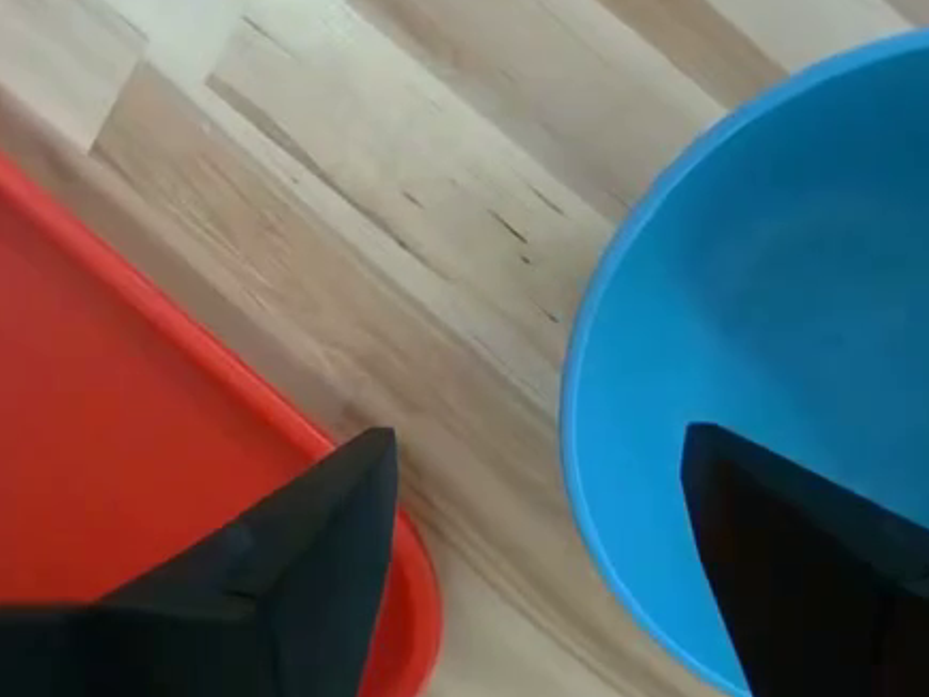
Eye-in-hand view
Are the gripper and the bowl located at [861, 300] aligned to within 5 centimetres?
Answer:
no
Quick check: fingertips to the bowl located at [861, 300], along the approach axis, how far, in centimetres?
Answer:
Counting only the direction the gripper points, the bowl located at [861, 300] is ahead of the jaw tips by 9.3 centimetres.
